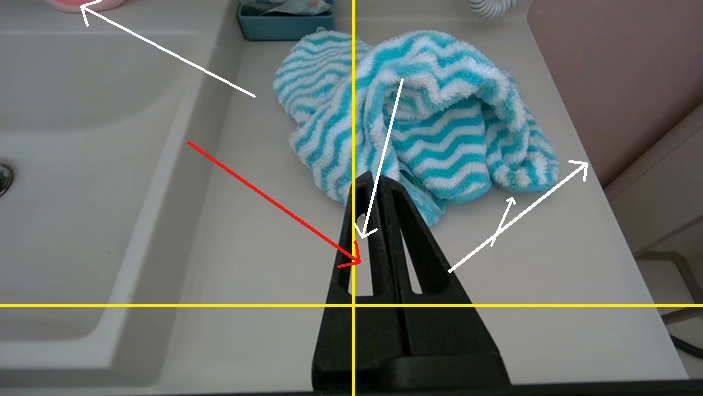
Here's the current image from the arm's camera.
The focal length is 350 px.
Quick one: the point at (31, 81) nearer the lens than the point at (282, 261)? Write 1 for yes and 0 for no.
0
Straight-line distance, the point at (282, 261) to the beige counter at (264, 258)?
Approx. 0.6 inches.
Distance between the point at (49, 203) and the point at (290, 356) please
Approx. 13.1 inches.
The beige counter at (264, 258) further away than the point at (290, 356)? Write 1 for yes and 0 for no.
1
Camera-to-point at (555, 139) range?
Approx. 13.8 inches.
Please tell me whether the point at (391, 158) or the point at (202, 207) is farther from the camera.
The point at (202, 207).
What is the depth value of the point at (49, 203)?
Approx. 15.1 inches.
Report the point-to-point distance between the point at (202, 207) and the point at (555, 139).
Approx. 13.5 inches.
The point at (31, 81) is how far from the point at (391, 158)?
Approx. 17.0 inches.
